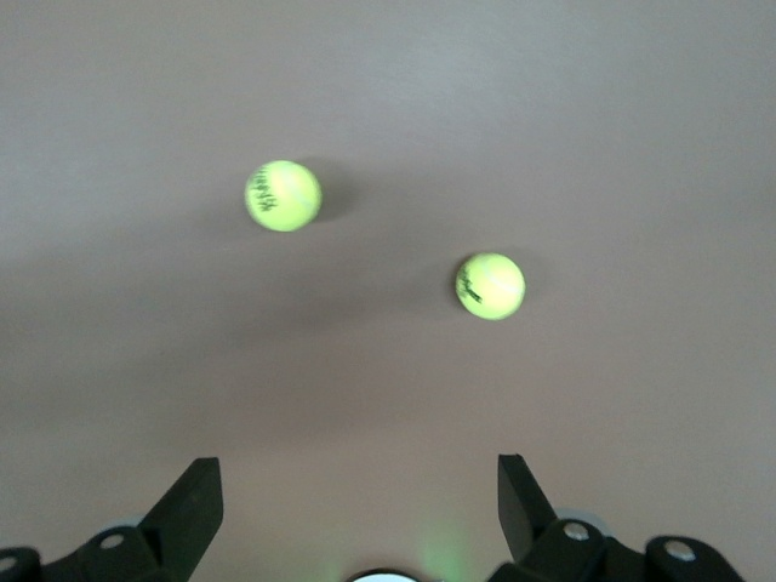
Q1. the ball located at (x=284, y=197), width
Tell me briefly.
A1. Approximately 7.2 cm.

